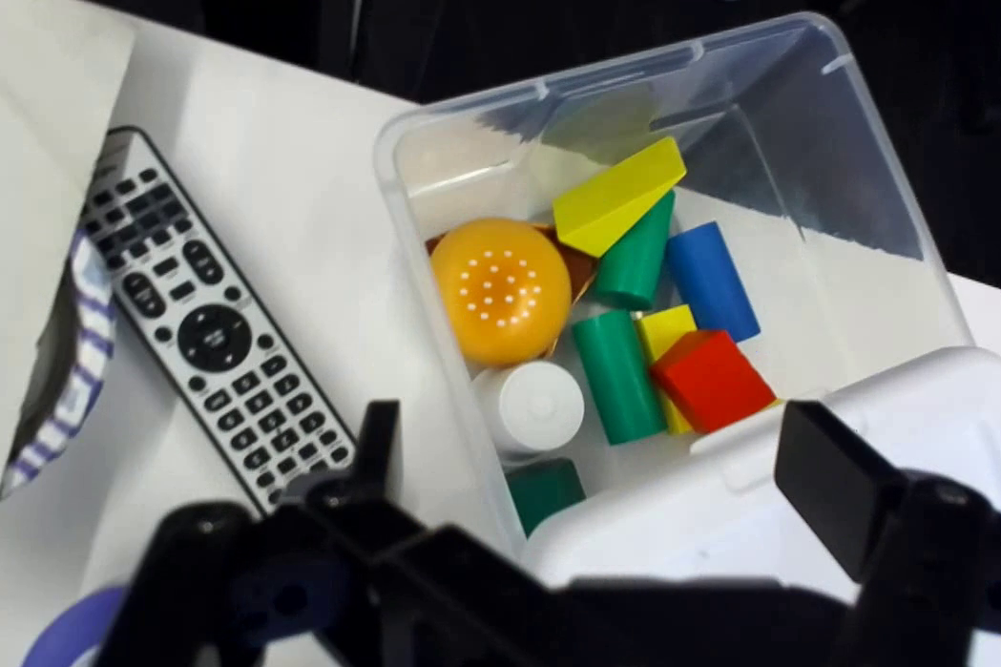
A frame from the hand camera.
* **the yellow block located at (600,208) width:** 0.029 meters
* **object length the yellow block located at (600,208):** 0.067 meters
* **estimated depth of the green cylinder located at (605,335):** 0.323 meters
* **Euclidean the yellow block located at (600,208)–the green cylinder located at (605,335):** 0.060 meters
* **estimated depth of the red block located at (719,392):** 0.312 meters
